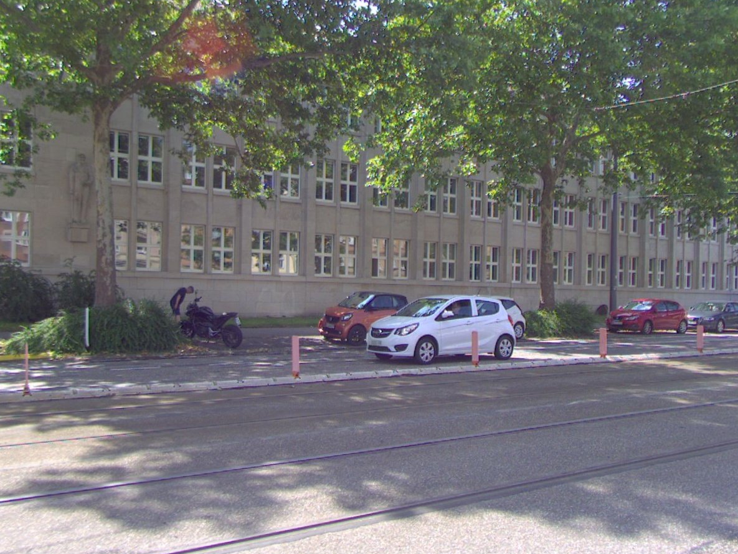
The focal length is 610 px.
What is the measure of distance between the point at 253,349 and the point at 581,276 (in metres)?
30.4

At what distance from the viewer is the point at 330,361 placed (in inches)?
495

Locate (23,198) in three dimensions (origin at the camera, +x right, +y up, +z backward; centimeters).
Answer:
(-1297, 283, -2199)

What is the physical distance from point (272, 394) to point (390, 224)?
79.2ft

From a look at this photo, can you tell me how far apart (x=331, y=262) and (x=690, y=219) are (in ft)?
81.2

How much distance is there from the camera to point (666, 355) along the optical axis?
50.0 feet

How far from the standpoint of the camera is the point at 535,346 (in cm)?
1704

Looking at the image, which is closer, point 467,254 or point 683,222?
point 467,254

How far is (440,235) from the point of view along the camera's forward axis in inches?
1343

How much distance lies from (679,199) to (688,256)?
8.46 m

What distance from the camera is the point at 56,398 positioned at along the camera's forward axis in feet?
25.5

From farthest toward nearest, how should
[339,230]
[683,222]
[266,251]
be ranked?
[683,222]
[339,230]
[266,251]

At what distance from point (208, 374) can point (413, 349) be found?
4.57 metres

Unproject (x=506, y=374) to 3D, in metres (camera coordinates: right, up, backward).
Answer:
(2.42, -1.68, -11.21)

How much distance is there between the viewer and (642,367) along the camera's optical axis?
41.5 ft

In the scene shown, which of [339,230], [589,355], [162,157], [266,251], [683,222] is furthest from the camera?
[683,222]

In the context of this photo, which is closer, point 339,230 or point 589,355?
point 589,355

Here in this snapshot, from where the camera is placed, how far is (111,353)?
13.9 meters

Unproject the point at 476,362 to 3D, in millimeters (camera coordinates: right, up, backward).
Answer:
(2105, -1649, -12420)

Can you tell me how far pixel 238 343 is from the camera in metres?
16.4

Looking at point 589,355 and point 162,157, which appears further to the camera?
point 162,157

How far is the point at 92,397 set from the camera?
800 cm

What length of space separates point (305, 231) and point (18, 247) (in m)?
13.3
